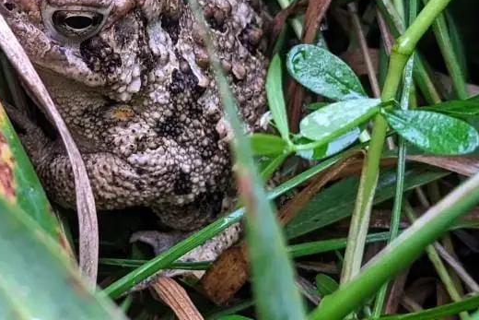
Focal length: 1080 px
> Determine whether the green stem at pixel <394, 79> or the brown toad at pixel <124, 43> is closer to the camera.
green stem
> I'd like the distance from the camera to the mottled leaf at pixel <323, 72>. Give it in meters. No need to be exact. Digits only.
0.17
